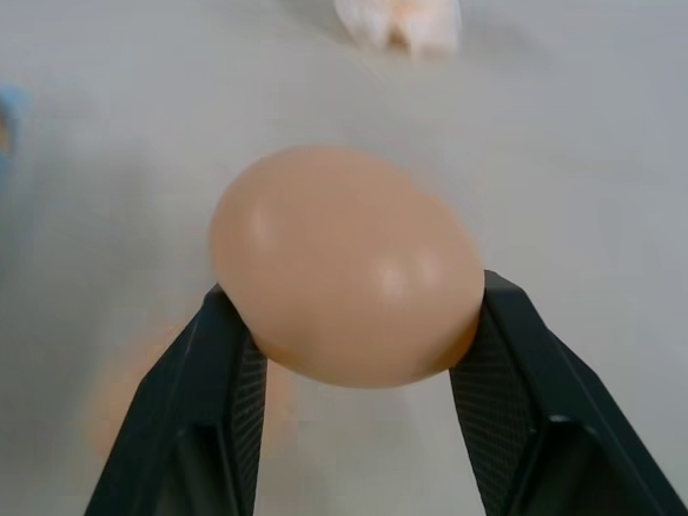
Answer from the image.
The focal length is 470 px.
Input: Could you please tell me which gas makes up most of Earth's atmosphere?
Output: Nitrogen makes up most of Earth's atmosphere.
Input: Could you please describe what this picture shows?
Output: A smooth tan-brown egg is held between two black gripper jaws above a pale grey surface, with a blurry whitish object at the top edge and a bit of something blue at the left edge.
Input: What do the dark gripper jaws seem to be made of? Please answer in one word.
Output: Plastic
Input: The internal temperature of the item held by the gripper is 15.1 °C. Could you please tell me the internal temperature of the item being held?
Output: Its internal temperature is 15.1 °C.
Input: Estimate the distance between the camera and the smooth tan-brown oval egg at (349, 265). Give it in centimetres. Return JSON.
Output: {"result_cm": 6.7}
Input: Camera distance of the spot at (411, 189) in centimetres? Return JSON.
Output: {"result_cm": 8.1}
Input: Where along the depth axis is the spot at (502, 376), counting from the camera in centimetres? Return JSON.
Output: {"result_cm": 6.8}
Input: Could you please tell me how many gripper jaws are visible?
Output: There are two gripper jaws visible.
